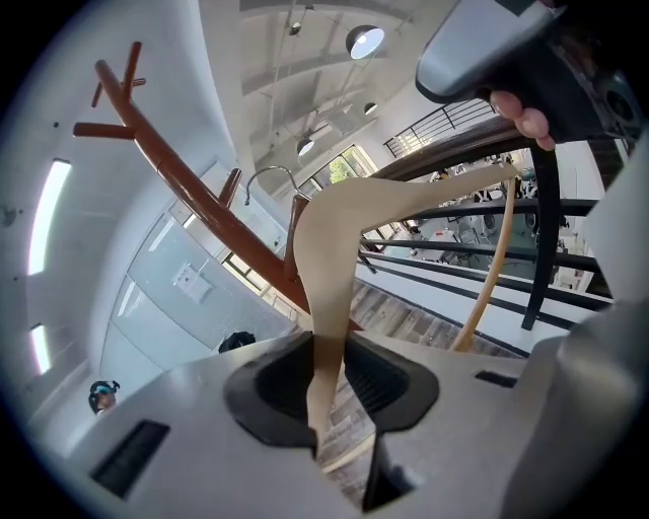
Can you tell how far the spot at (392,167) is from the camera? 51.6 cm.
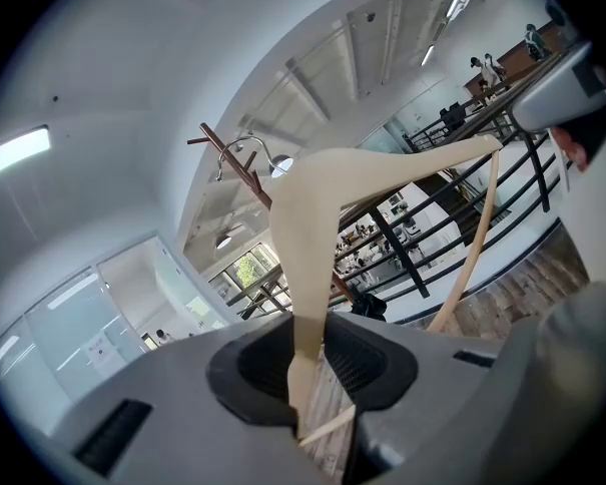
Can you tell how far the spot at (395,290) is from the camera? 117.1 cm.
